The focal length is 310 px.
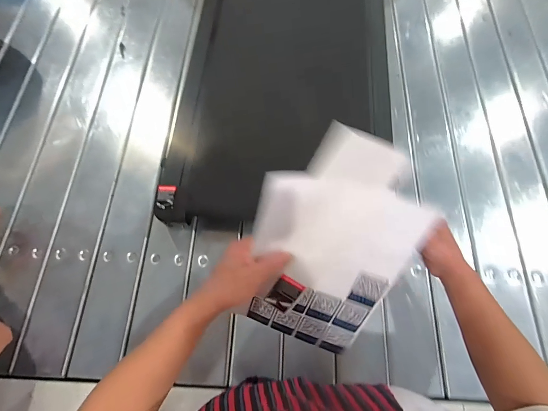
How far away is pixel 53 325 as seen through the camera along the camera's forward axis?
61.0 centimetres

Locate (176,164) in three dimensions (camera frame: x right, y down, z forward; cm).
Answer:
(-21.4, -9.1, 69.1)

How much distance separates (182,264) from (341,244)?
0.416 metres

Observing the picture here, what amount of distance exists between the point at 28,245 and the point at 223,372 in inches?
19.66

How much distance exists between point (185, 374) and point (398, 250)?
457mm

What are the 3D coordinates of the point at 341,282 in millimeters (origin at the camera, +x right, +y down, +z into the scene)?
(83, 95, 385)

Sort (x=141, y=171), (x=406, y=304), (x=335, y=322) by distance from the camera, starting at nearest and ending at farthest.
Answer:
1. (x=335, y=322)
2. (x=406, y=304)
3. (x=141, y=171)

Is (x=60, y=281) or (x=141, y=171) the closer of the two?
(x=60, y=281)

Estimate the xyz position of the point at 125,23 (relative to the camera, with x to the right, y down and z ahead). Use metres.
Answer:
(-0.449, -0.552, 0.952)

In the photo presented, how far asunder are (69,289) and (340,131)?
2.090 ft

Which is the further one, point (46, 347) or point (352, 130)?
point (46, 347)

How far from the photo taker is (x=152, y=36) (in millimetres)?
926

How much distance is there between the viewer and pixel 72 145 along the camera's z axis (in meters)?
0.766

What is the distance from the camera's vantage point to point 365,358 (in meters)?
0.604

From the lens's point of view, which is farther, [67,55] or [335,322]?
[67,55]

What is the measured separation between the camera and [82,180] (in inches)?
28.69

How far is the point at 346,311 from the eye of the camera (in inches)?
15.98

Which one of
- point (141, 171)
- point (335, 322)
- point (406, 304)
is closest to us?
point (335, 322)

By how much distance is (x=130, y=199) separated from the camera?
722 millimetres

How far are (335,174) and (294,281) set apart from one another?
16.5 centimetres

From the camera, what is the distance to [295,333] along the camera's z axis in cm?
45.1

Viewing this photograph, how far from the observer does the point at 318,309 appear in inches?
16.28

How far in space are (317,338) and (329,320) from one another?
45 mm
